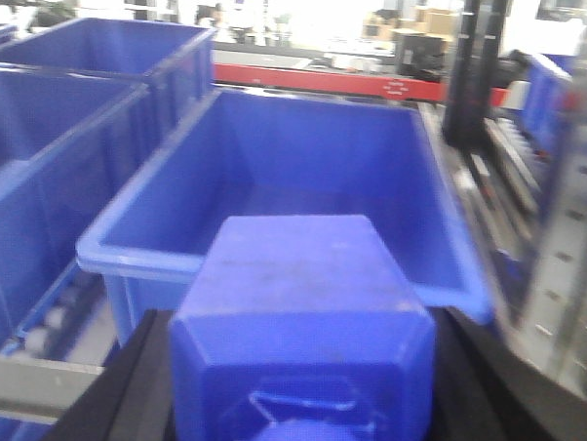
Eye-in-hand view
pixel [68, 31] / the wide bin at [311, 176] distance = 71.4 cm
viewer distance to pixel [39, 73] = 78.7 cm
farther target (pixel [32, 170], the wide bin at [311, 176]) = the wide bin at [311, 176]
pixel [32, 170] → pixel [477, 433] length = 55.5 cm
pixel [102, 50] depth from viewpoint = 120.7 cm
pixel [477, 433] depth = 7.3 cm
